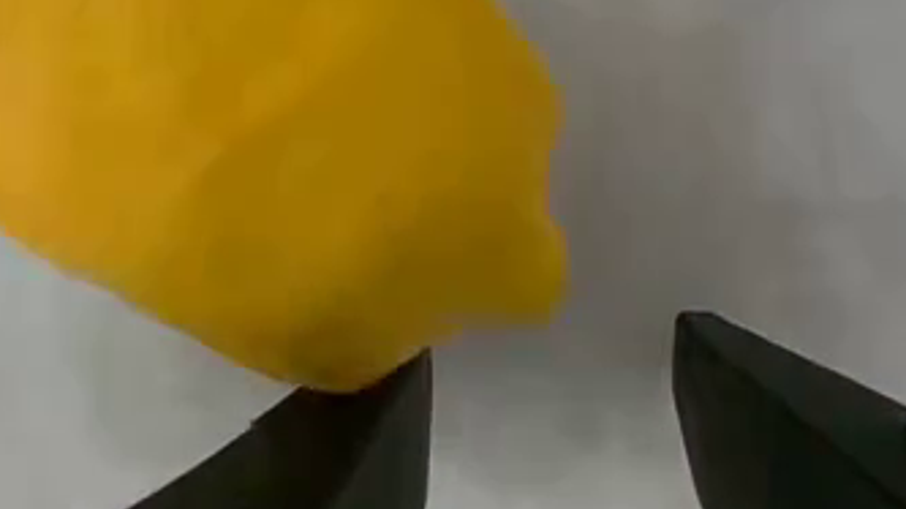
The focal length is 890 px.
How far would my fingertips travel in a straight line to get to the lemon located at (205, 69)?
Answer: 5.9 centimetres
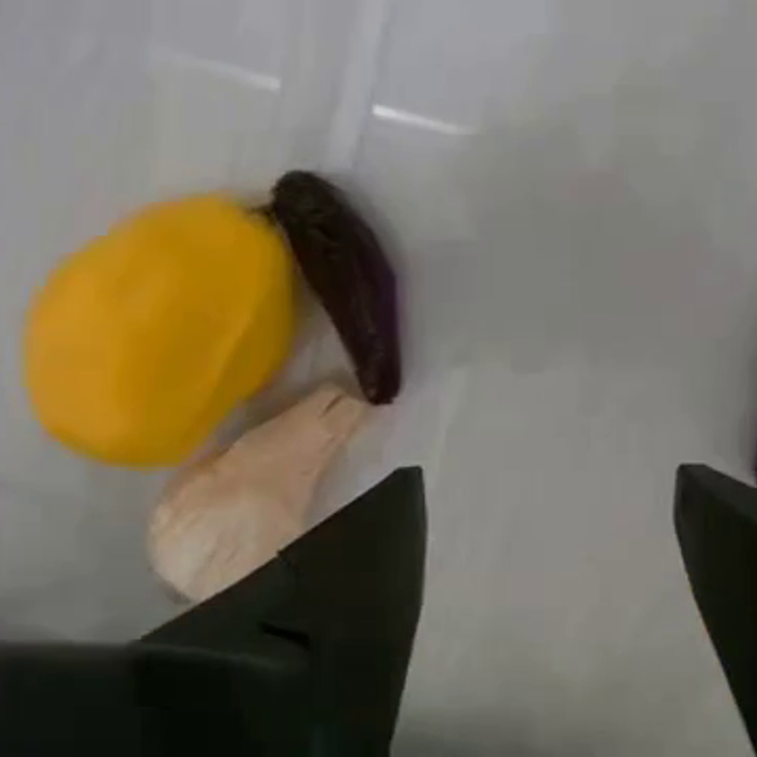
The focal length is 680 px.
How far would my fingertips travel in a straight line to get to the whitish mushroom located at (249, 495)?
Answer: 8.0 centimetres
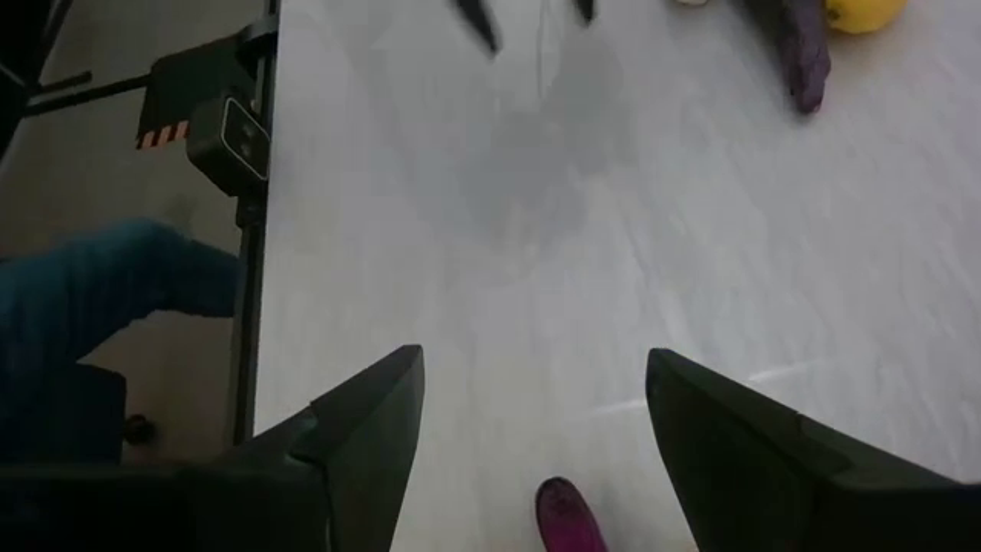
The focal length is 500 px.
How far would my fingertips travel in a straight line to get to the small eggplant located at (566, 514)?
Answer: 11.5 centimetres
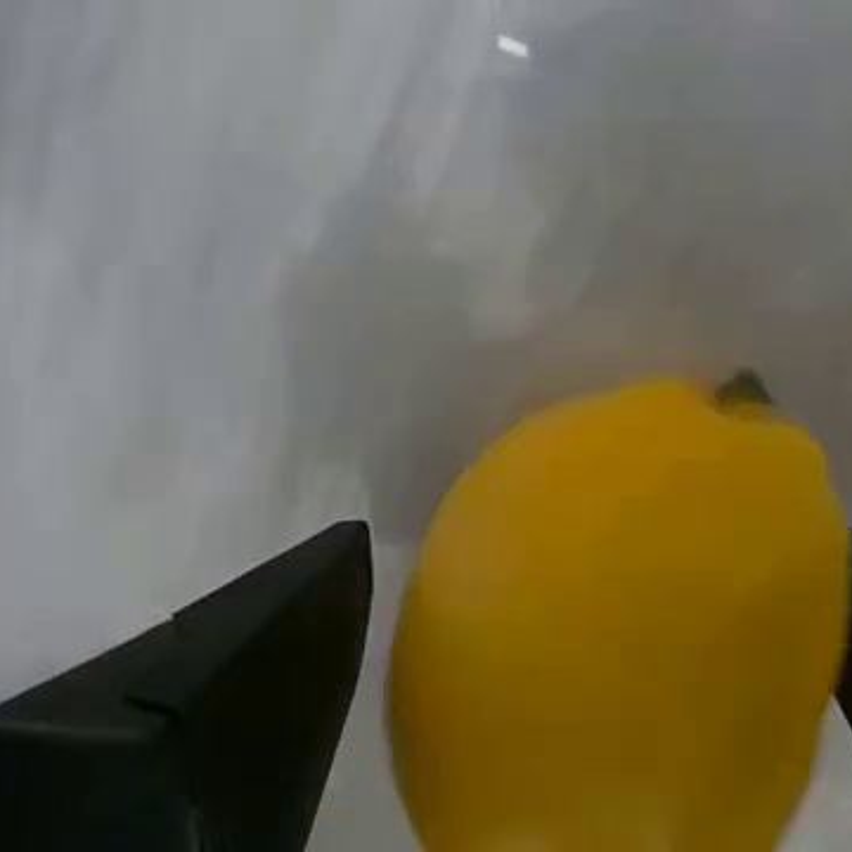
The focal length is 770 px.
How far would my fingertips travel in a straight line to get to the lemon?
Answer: 3.4 centimetres
